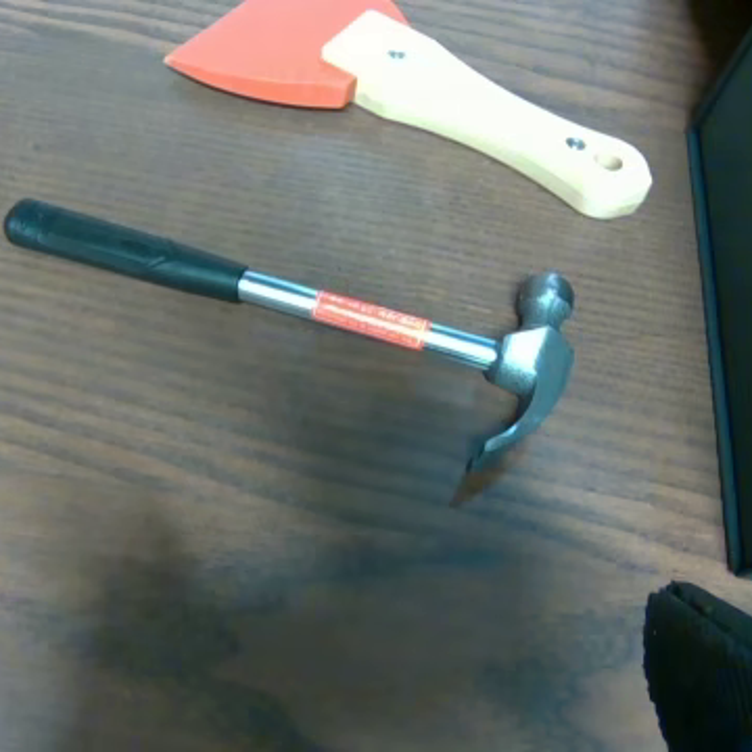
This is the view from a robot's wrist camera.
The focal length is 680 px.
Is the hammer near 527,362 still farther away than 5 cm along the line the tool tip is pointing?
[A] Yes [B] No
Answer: [A] Yes
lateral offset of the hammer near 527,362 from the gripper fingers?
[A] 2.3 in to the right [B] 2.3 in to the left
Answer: [A] 2.3 in to the right
